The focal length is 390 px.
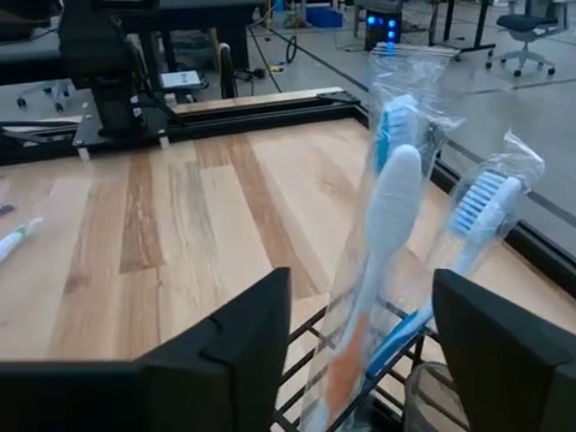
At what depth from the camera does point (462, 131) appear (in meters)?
2.749

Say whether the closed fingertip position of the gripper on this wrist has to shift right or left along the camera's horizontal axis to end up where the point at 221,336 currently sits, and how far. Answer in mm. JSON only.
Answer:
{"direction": "left", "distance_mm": 32}

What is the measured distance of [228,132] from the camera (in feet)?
2.053

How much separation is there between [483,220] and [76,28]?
536 mm

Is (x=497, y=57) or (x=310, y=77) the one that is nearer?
(x=310, y=77)

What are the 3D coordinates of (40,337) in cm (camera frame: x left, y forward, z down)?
(18.4, 30.8, 9.1)

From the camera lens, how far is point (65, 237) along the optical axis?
417 mm

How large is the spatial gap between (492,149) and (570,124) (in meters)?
0.900

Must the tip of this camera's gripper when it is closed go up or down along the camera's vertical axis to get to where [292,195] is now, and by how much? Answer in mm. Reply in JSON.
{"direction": "up", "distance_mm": 44}

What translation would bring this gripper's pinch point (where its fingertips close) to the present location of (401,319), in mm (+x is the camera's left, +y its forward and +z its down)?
(-28, 55, 26)

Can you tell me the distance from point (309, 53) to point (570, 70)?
2.930m

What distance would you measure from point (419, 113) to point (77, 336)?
0.296 metres

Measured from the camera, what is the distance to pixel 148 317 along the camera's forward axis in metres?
0.319

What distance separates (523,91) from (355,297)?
4122 mm

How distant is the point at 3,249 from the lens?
0.390 m

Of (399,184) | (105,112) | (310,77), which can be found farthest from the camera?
(310,77)

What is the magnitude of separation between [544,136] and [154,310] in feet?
10.158

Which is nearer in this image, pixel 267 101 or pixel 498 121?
pixel 267 101

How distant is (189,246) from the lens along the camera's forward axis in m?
0.392

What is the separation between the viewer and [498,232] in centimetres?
14.4

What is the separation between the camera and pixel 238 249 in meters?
0.384

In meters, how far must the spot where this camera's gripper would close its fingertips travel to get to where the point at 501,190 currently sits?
0.075

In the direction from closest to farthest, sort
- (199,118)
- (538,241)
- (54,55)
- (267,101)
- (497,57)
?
(538,241) → (199,118) → (267,101) → (54,55) → (497,57)

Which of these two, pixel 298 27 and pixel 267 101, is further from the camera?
pixel 298 27

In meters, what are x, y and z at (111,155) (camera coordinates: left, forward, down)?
(0.248, 0.575, -0.086)

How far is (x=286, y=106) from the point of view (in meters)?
0.686

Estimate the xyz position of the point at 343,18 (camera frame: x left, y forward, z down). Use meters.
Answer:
(-0.845, 5.761, -2.958)
